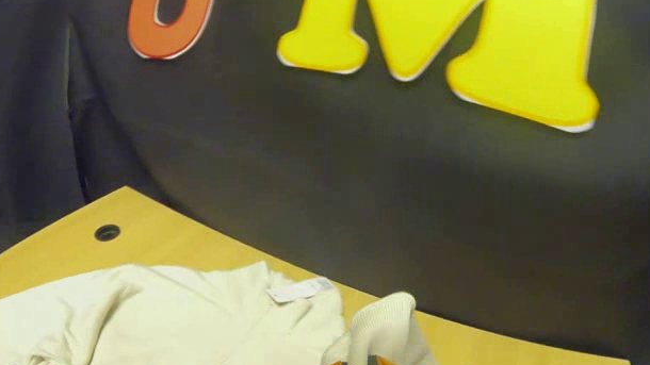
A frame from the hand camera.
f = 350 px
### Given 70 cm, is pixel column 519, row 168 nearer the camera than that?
yes

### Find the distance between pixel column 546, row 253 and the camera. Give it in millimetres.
Estimated at 343 mm.

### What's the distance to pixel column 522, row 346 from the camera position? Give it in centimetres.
It's about 39.9 cm away.

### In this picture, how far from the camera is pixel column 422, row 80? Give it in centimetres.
34.3 cm or so.

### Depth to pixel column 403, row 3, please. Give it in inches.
The depth is 12.5 in.

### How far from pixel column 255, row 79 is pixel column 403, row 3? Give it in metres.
I'd say 0.235 m.

